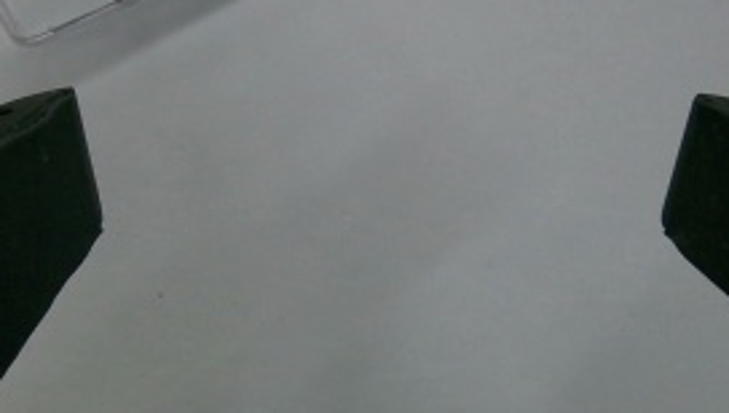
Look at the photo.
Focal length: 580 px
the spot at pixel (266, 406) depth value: 16.5 centimetres
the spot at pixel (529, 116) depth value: 21.7 centimetres
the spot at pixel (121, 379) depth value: 16.2 centimetres
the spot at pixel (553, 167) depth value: 20.9 centimetres
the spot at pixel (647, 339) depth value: 18.8 centimetres
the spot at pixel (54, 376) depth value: 16.0 centimetres
